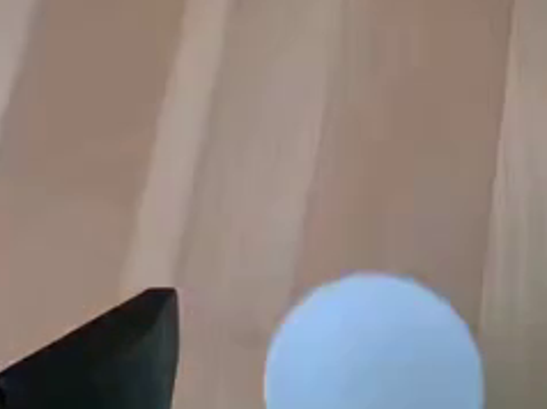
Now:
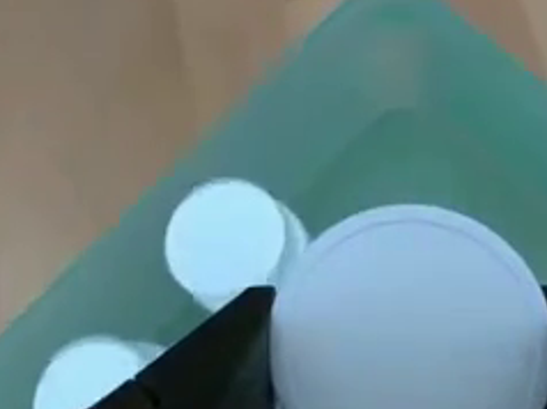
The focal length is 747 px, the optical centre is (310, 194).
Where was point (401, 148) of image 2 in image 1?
out of view
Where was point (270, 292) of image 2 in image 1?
on the gripper
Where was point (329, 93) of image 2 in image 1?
out of view
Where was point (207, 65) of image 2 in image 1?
out of view
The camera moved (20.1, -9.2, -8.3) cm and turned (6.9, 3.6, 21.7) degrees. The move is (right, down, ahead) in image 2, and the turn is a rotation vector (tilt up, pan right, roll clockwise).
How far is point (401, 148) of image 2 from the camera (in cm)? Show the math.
In image 1: out of view, so can't triangulate
Depth by eye ≈ 29.0 cm
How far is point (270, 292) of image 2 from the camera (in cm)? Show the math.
In image 1: it moves with the camera, so can't triangulate
Depth by eye ≈ 10.5 cm
